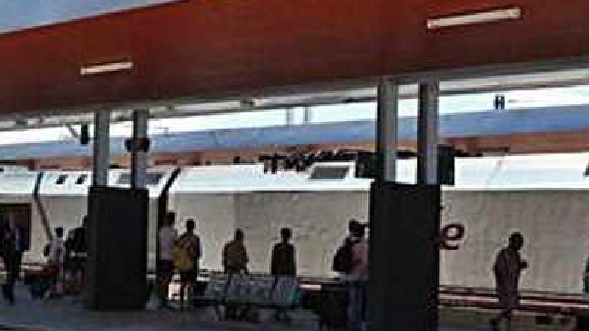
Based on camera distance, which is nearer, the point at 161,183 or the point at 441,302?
the point at 441,302

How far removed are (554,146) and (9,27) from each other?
17.0 metres

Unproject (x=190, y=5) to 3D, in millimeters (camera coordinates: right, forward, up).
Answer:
(-943, 11871, 1458)

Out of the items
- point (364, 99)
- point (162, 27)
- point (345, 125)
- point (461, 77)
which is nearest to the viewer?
point (162, 27)

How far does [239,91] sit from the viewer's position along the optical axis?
750 inches

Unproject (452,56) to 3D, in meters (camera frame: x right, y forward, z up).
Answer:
(1.76, 14.64, 1.22)

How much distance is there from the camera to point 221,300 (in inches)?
762

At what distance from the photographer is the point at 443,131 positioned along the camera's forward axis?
95.0 feet

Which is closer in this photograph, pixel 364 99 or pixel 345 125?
pixel 364 99

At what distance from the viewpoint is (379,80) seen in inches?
660

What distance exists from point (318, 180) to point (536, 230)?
15.4 feet

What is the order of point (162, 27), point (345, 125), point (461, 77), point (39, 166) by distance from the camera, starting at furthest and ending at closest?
point (39, 166) → point (345, 125) → point (461, 77) → point (162, 27)

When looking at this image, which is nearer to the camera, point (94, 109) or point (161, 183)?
point (94, 109)

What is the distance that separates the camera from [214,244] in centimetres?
2430

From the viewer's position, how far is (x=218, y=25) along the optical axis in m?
12.9

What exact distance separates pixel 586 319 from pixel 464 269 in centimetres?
235

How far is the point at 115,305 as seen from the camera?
68.2 ft

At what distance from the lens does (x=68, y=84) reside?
18520mm

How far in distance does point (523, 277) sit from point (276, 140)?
589 inches

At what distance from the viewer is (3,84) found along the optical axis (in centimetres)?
1867

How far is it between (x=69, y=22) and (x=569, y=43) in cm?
510

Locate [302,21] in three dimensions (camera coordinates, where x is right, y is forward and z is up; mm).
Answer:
(77, 12614, 1390)

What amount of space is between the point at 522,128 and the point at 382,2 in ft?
55.2
